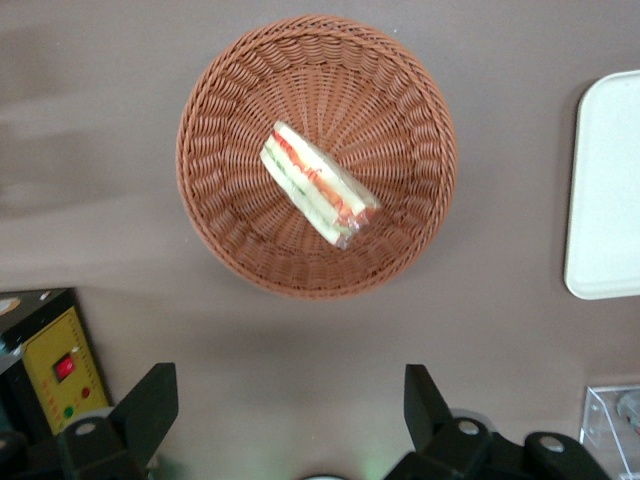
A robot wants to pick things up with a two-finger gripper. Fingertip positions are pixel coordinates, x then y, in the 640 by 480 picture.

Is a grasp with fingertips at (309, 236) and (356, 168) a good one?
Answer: Yes

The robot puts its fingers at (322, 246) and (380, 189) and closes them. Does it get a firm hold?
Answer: Yes

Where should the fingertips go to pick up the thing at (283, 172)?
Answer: [[300, 229], [355, 166]]

